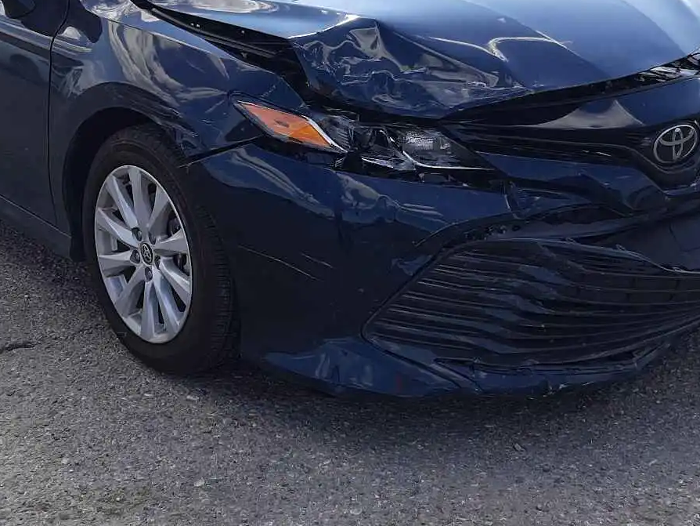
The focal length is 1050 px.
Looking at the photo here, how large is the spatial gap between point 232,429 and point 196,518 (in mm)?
427

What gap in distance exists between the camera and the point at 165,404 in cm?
309

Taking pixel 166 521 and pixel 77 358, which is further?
pixel 77 358

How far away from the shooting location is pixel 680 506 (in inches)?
105

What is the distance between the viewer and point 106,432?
2.94 metres

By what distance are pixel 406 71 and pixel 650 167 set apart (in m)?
0.70

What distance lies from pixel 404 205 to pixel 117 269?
3.63 feet

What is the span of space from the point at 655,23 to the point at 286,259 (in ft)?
4.31

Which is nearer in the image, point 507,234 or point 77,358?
point 507,234

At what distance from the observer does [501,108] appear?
2.65 metres

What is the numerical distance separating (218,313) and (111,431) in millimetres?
451

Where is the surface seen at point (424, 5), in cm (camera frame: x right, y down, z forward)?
(21, -71, 289)

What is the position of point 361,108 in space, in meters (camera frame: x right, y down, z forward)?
(0.03, -0.39, 2.64)

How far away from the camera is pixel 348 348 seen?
2721mm

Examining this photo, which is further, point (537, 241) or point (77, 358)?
point (77, 358)

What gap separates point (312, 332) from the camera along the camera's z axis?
2758mm

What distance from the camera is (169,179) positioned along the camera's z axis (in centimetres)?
290

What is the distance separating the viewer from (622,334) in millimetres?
2804

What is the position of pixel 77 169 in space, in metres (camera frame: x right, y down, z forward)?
(-0.88, -0.30, 3.34)

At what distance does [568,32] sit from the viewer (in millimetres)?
2850

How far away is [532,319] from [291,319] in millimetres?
617
